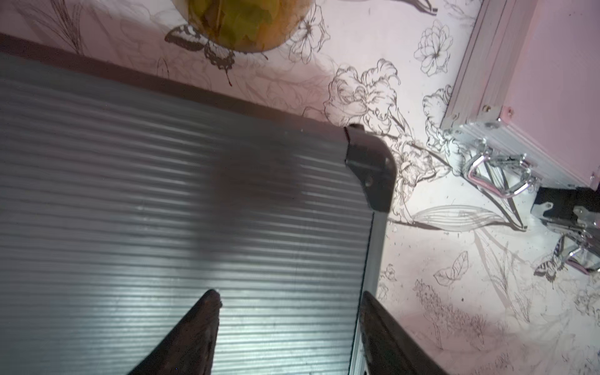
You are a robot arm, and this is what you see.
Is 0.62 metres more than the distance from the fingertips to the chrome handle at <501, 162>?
yes

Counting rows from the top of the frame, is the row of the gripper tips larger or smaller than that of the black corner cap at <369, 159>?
The row number is larger for the gripper tips.

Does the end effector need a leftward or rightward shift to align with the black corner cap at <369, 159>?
I'm going with right.

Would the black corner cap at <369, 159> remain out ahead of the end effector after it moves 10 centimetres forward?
no

